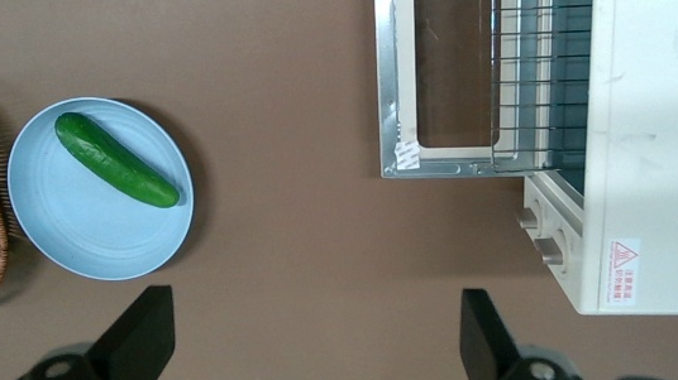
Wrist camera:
Prompt: In the real world, how wide is the plate at (100, 234)?
Response: About 22.7 centimetres

